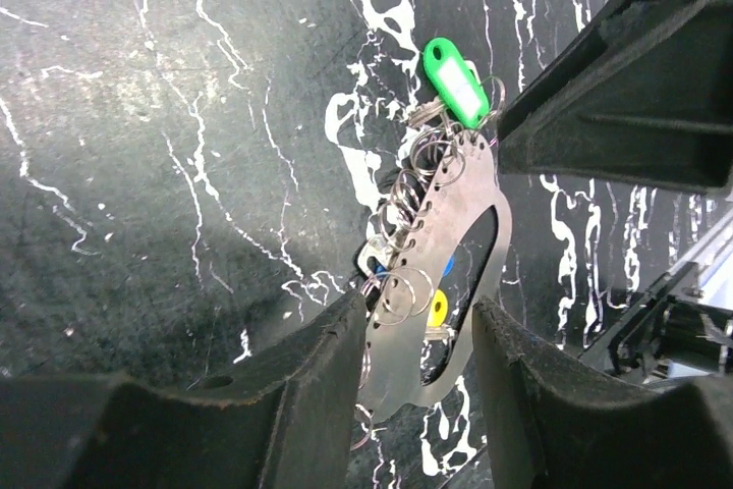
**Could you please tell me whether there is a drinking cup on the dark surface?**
No, there is no drinking cup on the dark surface.

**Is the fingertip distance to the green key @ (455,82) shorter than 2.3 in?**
Nope

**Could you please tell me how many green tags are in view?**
There is one green tag in view.

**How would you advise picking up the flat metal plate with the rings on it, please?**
Please grip the solid part of the plate firmly and lift it slowly, so that the loose rings don't snag on the gripper.

